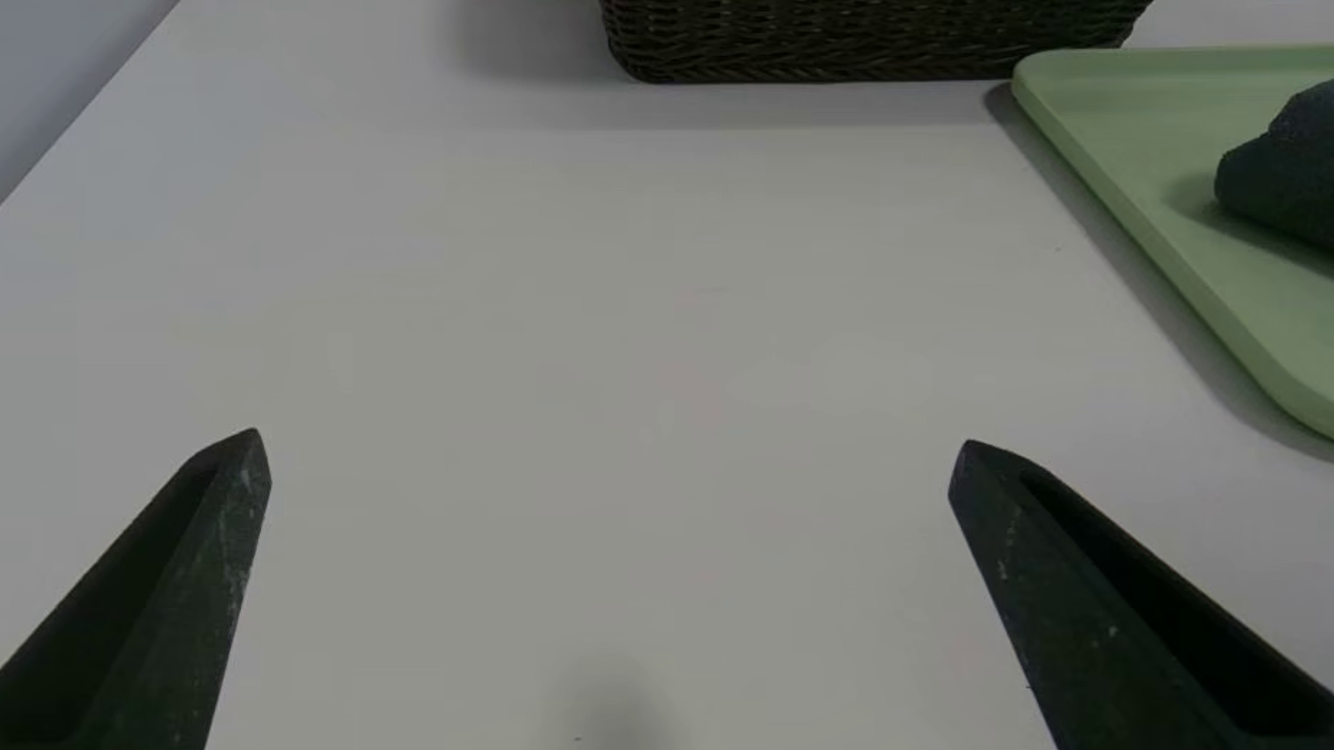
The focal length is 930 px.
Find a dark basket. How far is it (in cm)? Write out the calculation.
Location: (705, 20)
Endpoints: (604, 24), (1132, 24)
Apparent size = 1132 - 604 = 528 px
Actual size ≈ 23.9 cm
Depth = focal length · actual size / apparent size = 930 · 23.9 / 528 = 42.1 cm
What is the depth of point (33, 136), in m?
0.419
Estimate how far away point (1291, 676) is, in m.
0.080
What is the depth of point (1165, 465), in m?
0.251
